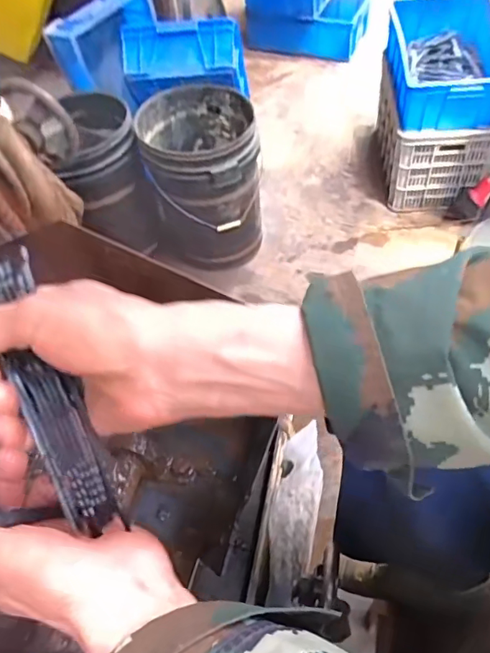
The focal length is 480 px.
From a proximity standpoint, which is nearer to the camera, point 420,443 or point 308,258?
point 420,443

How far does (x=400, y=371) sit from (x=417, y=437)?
0.038 m

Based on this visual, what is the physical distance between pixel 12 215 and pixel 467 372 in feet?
1.814

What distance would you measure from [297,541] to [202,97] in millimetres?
1626

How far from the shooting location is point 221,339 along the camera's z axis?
24.7 centimetres

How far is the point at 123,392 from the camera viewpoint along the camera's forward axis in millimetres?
245

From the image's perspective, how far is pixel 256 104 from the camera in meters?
2.591

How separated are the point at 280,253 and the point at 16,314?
5.521 ft

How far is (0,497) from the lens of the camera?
293mm

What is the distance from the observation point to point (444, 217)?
1.923m

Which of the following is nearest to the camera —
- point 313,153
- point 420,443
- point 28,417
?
point 420,443

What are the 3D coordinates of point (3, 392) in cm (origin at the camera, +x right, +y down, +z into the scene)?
(-11.9, 3.9, 25.5)

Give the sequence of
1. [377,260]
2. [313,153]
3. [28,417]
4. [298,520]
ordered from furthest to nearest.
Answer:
[313,153] > [377,260] > [298,520] > [28,417]

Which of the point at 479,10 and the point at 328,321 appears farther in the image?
the point at 479,10

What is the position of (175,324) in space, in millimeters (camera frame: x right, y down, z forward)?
(-32, 4, 247)

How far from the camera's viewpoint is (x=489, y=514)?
312mm

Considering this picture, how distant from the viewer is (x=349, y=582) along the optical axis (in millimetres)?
651

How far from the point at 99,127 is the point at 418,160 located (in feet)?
3.632

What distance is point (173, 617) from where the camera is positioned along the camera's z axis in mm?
209

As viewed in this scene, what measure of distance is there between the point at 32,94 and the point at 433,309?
2.355 feet

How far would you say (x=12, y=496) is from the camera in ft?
0.973

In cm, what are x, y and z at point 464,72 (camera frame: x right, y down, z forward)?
(84.1, -89.1, 202.6)

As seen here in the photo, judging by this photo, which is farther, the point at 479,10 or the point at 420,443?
the point at 479,10
